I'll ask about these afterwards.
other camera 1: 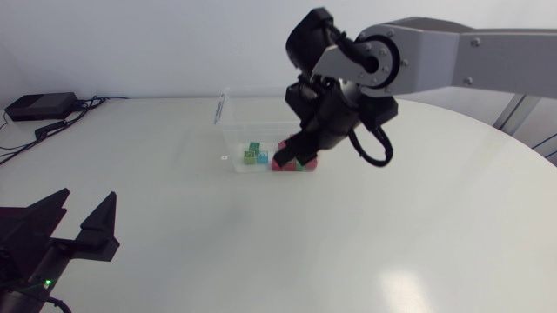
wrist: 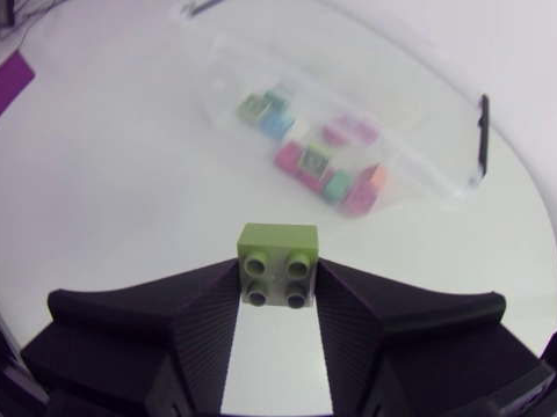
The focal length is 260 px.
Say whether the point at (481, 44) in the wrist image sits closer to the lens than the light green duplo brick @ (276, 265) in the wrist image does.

no

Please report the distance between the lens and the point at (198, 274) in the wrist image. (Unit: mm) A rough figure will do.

That's 74 mm.

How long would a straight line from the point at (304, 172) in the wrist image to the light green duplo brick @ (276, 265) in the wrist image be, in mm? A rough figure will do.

204 mm

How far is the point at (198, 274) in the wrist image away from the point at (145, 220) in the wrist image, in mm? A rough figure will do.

The distance is about 242 mm.

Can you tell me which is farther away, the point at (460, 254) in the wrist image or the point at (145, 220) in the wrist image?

Looks like the point at (460, 254) in the wrist image.

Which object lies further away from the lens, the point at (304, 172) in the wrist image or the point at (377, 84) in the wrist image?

It would be the point at (377, 84) in the wrist image.

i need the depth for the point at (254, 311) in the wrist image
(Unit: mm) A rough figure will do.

The point at (254, 311) in the wrist image sits about 270 mm away.

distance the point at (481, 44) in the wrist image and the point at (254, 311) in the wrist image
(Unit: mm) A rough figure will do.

About 618 mm apart.

